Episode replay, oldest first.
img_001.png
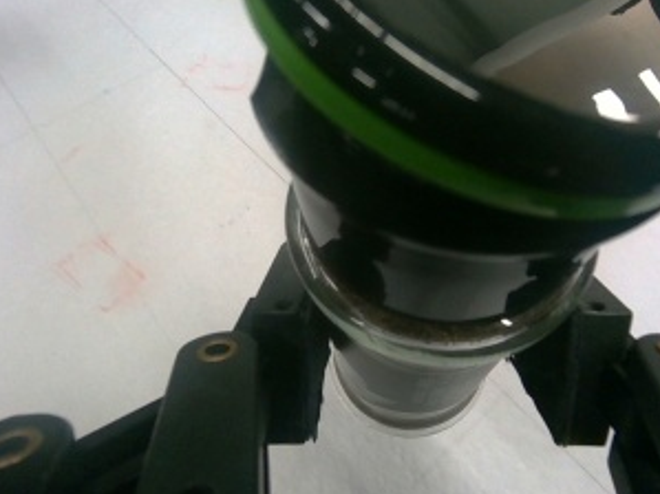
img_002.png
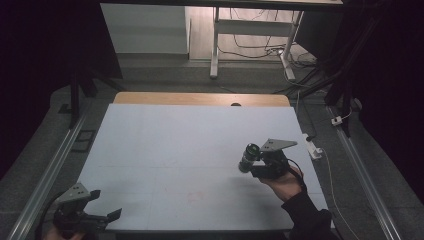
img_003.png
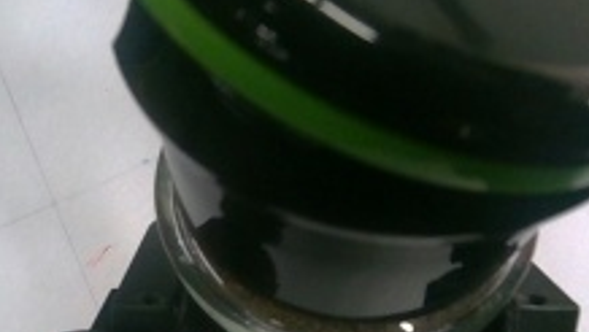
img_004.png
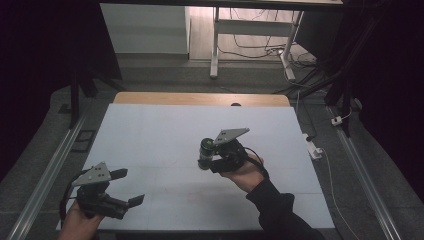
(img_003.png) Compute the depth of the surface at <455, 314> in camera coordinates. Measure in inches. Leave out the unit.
2.6
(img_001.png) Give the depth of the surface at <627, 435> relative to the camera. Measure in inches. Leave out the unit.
2.6
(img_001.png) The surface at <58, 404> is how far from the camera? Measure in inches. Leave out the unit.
8.4
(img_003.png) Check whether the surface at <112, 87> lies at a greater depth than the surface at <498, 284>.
Yep.
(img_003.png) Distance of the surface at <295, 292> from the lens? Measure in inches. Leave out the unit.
2.4
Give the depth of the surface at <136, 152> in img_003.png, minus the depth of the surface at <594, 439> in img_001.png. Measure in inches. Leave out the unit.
8.9
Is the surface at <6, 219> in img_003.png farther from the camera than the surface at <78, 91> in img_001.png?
Nope.
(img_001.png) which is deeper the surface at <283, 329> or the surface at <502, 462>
surface at <502, 462>
